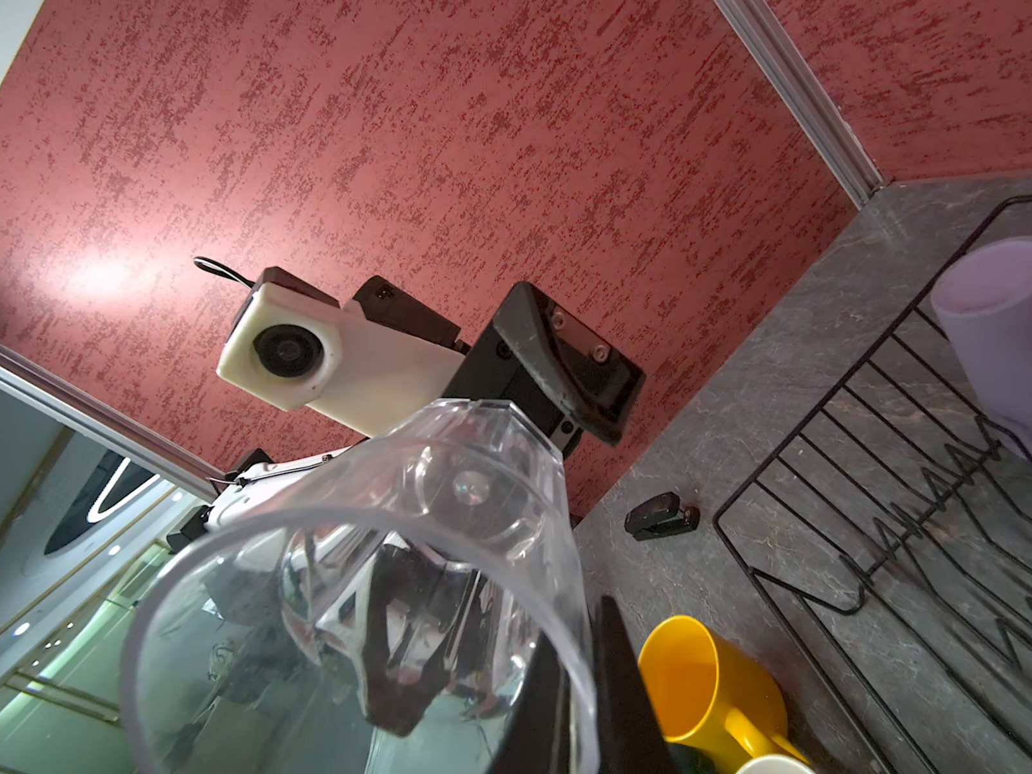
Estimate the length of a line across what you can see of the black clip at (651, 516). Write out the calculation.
True size ≈ 9.8 cm
Edges: (625, 522), (697, 508)
Apparent size = √((697 − 625)² + (522 − 508)²) = 73 px
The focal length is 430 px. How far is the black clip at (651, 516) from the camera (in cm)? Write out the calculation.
Distance from the camera = focal length × true size / apparent size = 430 × 9.8 / 73 = 57.7 cm
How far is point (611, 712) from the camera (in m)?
0.064
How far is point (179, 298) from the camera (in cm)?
62.0
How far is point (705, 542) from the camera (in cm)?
51.8
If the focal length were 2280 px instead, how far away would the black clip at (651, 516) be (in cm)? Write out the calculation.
Distance from the camera = focal length × true size / apparent size = 2280 × 9.8 / 73 = 306.1 cm
